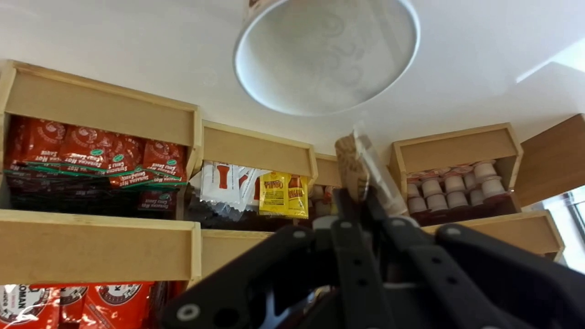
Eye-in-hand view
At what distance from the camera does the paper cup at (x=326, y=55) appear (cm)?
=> 21.4 centimeters.
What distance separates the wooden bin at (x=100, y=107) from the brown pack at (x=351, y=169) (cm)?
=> 26.7 centimeters.
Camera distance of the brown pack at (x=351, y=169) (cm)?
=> 16.1 centimeters.
